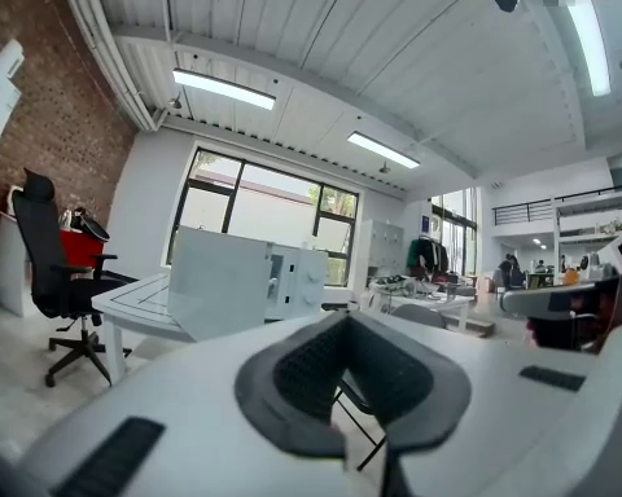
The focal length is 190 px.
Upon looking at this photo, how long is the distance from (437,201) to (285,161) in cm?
424.2

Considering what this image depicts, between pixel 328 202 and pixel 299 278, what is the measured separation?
363.2 cm

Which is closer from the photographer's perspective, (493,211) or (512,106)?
(512,106)

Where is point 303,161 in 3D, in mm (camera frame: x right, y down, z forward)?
(-171, -1641, 3478)

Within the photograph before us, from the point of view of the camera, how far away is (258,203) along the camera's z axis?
11.812ft

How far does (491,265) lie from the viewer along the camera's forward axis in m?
4.296

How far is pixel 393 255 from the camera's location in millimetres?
3743

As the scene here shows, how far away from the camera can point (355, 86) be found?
1.635m

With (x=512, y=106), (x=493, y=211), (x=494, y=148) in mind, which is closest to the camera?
(x=512, y=106)

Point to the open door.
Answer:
(222,284)

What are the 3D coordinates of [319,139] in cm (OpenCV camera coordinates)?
(9.3, -178.2, 288.9)

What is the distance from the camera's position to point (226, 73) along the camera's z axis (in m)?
1.707

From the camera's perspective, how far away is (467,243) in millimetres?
4768

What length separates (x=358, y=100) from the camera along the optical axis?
175.8 cm

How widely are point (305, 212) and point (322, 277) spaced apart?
3.366m

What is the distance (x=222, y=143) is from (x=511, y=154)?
16.217 ft

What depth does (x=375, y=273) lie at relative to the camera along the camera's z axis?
361.5cm

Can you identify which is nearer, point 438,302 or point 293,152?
point 438,302
